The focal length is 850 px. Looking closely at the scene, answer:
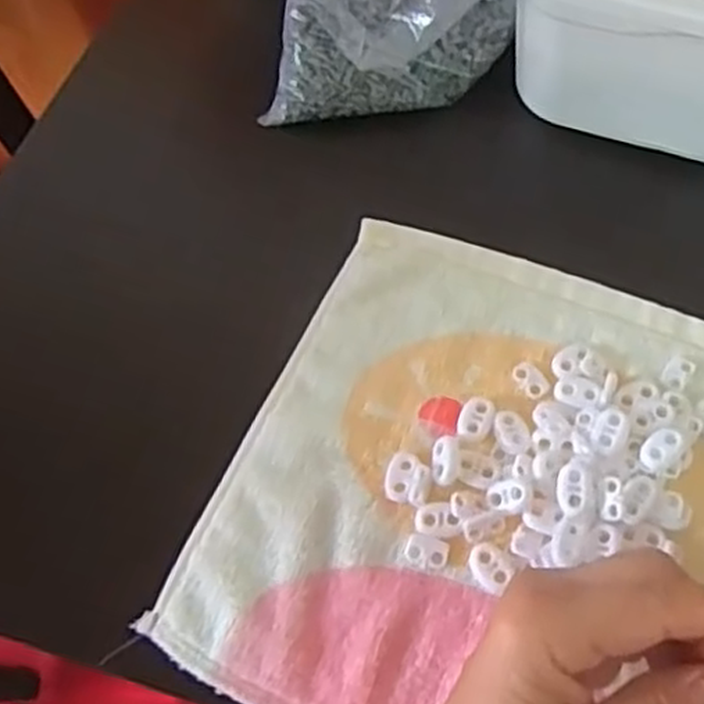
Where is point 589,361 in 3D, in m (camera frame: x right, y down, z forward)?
(0.114, 0.004, 0.393)

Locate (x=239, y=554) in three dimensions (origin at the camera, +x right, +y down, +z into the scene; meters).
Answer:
(-0.046, 0.086, 0.380)

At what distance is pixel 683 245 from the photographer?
48.4cm

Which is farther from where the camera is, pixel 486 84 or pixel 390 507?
pixel 486 84

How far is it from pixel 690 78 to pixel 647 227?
0.105 m

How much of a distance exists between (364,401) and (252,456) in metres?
0.056

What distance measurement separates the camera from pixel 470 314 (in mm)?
417

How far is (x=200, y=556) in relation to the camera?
385 millimetres

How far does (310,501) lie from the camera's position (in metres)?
0.384

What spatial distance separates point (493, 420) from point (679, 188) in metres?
0.201

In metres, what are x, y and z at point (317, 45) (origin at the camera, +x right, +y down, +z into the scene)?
(-0.017, -0.171, 0.463)

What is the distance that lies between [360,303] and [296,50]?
6.12 inches

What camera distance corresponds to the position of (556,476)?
1.213ft

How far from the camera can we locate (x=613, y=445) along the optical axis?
14.43 inches

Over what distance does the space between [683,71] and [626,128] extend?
0.045m

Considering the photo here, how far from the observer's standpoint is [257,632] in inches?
14.42

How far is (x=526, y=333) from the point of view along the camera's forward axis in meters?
0.410

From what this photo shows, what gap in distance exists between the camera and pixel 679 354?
39.6 cm

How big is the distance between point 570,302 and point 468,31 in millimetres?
165
